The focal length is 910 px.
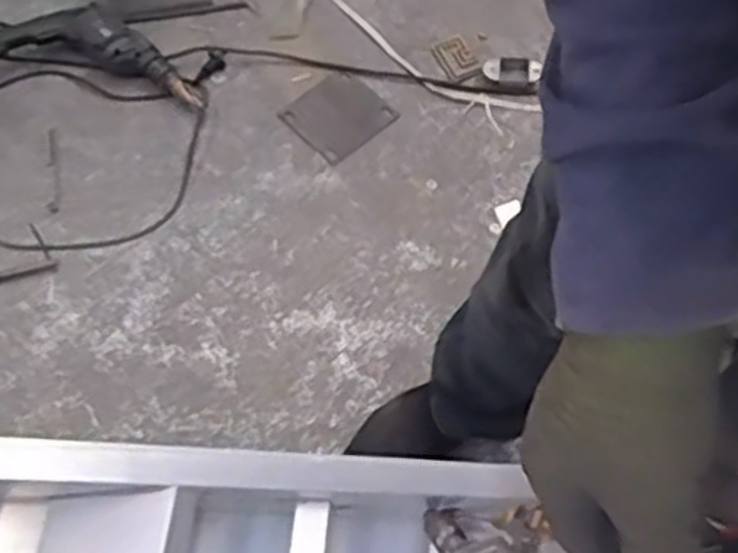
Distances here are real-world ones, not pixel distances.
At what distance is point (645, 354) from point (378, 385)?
0.900 meters

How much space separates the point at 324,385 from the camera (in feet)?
4.034

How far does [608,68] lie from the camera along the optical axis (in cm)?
33.3

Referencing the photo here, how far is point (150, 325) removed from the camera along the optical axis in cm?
129.4

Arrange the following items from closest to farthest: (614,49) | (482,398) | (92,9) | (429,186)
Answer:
(614,49) → (482,398) → (429,186) → (92,9)

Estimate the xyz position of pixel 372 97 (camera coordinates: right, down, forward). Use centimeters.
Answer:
(0.9, -28.7, 143.6)

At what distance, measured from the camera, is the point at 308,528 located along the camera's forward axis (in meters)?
0.568

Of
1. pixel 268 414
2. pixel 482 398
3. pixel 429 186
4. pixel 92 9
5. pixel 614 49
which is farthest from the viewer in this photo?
pixel 92 9

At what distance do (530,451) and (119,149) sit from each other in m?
1.175

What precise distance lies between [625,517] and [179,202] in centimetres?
111.4

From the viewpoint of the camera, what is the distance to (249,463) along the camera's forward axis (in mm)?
581

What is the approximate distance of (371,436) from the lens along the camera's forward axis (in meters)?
1.159

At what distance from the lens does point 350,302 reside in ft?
4.224

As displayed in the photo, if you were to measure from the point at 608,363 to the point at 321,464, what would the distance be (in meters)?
0.287

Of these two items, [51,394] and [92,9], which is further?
[92,9]

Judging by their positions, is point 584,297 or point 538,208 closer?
point 584,297

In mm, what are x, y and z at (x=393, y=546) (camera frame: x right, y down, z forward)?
(18, 171, 601)

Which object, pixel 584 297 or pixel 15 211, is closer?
pixel 584 297

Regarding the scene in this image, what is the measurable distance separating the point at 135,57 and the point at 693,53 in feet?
4.100

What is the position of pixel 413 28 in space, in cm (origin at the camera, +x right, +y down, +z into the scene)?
(7.7, -41.9, 150.2)

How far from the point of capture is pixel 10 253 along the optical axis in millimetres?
1358

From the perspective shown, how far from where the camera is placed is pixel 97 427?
1.232m

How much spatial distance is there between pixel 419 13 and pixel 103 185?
0.579 m
